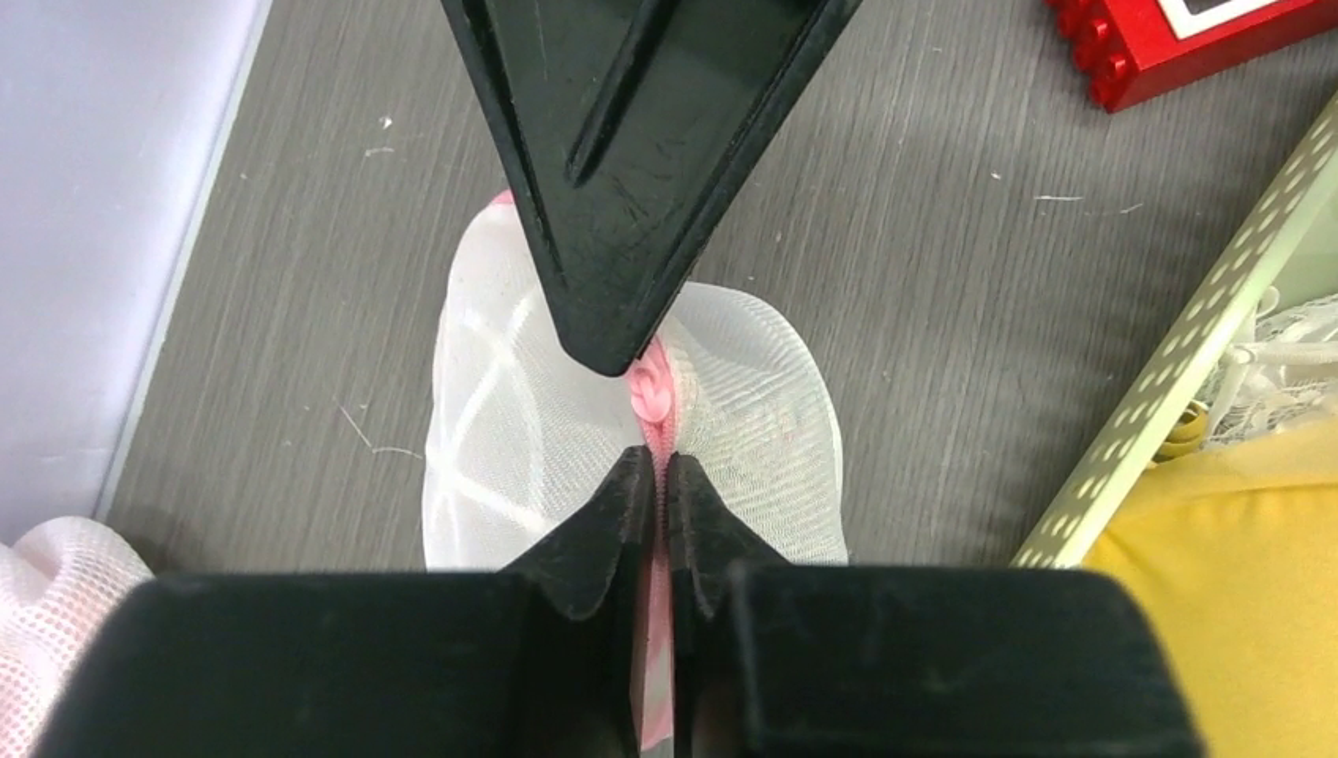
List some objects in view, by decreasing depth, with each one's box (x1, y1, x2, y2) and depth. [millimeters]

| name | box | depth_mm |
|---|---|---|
| yellow cloth | [1084, 422, 1338, 758] | 206 |
| green plastic basket | [1013, 96, 1338, 568] | 177 |

